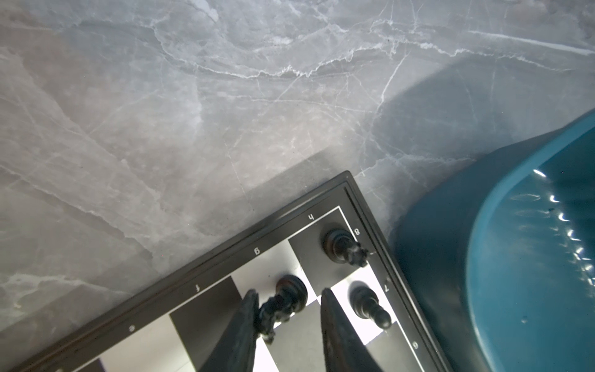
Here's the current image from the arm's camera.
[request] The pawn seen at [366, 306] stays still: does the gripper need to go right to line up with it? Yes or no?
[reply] yes
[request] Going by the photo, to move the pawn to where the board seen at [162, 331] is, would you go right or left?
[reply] left
